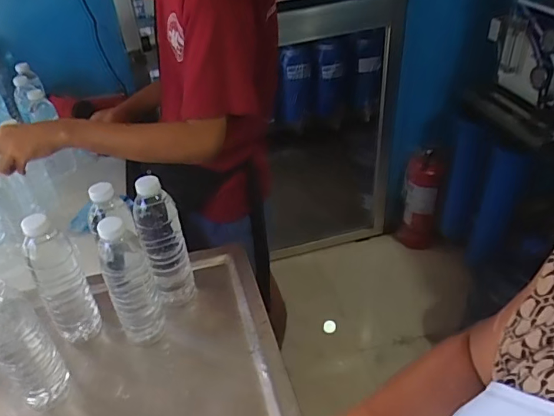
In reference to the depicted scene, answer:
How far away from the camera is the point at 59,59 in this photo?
1.44 metres

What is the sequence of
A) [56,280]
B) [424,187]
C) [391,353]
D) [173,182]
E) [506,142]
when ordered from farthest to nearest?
1. [424,187]
2. [391,353]
3. [506,142]
4. [173,182]
5. [56,280]

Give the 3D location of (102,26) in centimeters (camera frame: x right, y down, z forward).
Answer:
(-52.8, -55.0, 137.4)

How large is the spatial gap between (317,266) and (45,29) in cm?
128.8

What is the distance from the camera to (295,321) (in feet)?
5.75

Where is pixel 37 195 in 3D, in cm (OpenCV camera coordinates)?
(-52.0, -2.7, 97.4)

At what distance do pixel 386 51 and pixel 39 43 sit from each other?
1164 millimetres

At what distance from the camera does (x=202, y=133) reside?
732 millimetres

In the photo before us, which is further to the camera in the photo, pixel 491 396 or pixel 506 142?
pixel 506 142

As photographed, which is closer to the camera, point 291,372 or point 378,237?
point 291,372

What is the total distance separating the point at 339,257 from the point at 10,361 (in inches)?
63.04

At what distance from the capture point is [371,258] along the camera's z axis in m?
1.99

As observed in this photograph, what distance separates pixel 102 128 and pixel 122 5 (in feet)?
2.52

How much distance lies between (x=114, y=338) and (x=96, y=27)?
105.4 centimetres

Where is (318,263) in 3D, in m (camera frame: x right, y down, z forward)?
(0.169, 0.229, 1.949)

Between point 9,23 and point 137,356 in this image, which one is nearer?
point 137,356

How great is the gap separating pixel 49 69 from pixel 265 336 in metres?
1.27

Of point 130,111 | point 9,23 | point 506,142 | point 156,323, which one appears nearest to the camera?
point 156,323

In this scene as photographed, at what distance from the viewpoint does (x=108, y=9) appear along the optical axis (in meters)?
1.32

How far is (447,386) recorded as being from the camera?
1.373ft

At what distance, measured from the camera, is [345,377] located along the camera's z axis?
180.6cm

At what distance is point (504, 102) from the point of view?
1.62 meters

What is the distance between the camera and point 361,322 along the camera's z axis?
1793 millimetres
